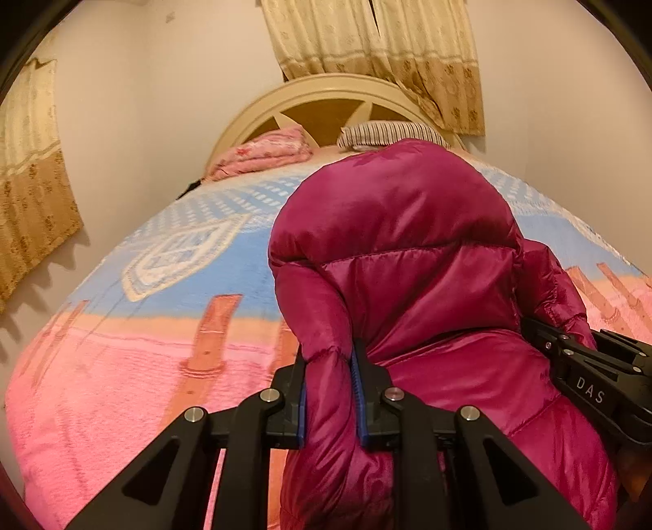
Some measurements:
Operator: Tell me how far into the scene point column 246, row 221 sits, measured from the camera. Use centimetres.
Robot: 57.3 centimetres
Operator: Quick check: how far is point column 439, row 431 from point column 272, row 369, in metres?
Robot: 0.203 metres
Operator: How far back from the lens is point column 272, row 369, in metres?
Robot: 0.237 metres
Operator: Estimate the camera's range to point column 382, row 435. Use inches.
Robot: 2.4 inches
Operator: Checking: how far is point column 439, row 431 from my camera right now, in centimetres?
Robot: 6.0 centimetres
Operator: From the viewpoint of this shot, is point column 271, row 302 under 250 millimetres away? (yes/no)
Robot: no
